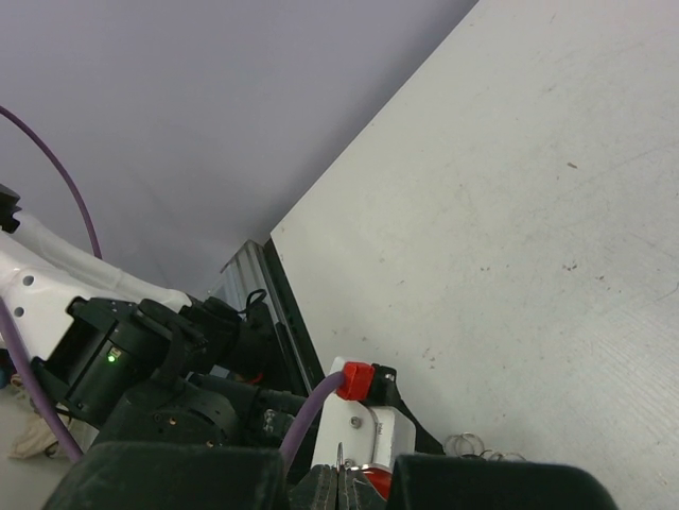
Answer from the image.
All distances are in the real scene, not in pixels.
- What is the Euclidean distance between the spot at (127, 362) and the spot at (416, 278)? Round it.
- Close to 29 centimeters.
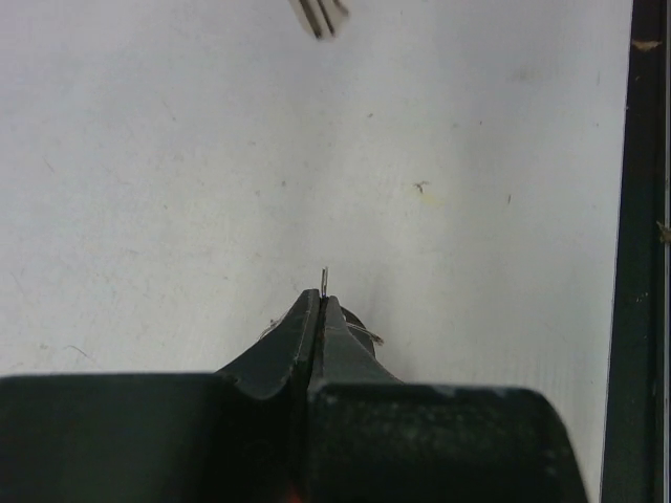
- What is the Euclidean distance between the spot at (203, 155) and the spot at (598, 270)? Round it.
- Close to 25 centimeters.
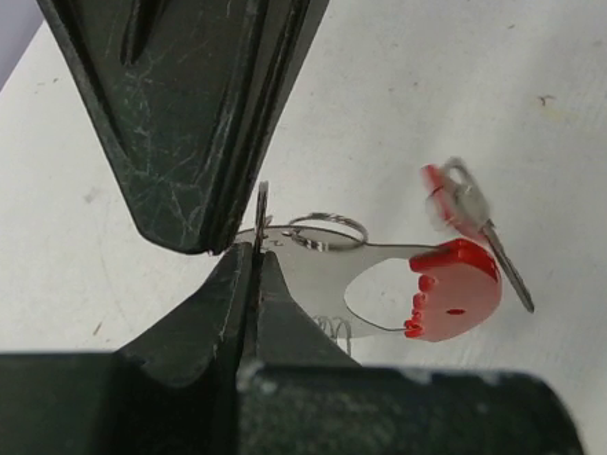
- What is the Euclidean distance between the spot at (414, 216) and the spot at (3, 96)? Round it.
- Close to 54 centimeters.
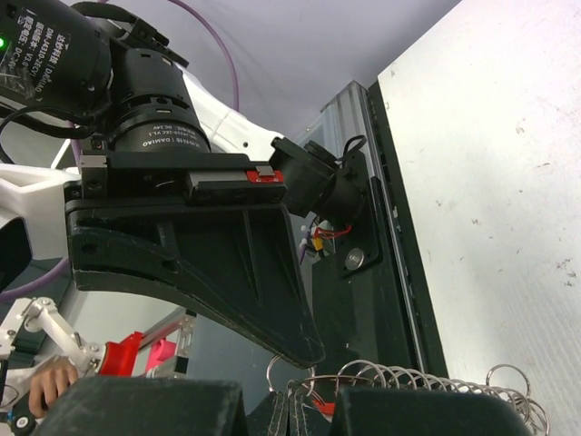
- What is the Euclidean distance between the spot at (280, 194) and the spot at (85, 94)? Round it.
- Close to 11 centimeters.
